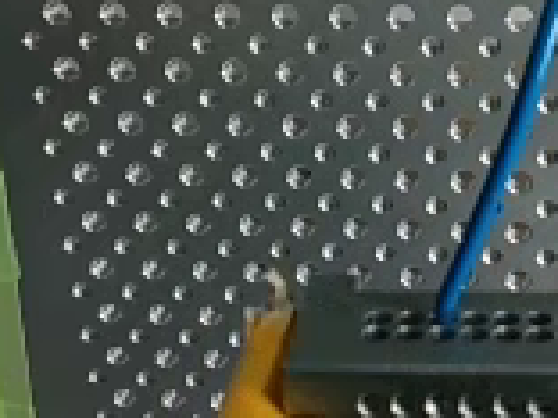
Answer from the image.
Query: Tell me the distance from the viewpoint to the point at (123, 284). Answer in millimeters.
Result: It's 433 mm away.
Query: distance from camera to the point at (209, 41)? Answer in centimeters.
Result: 38.6 cm, roughly.
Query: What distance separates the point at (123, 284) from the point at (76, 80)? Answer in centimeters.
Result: I'd say 8.3 cm.
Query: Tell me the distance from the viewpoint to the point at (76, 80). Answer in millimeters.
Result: Somewhere near 400 mm.
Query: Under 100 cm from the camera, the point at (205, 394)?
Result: Yep.
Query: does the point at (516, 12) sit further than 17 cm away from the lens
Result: Yep.
